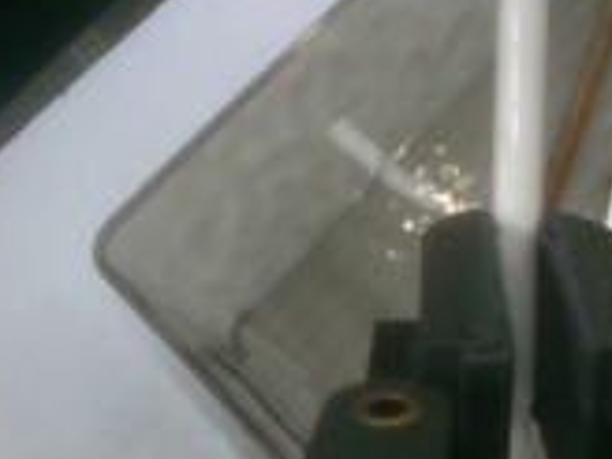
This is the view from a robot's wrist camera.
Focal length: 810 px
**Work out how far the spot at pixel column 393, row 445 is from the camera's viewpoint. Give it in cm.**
6.5 cm.

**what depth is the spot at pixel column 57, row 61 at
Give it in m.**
1.341 m.

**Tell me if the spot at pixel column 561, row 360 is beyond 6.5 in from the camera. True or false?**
False.

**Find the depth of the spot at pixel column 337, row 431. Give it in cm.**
6.8 cm.

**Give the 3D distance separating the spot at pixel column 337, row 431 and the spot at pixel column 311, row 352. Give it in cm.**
21.6 cm.

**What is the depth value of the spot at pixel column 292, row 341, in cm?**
28.7 cm.

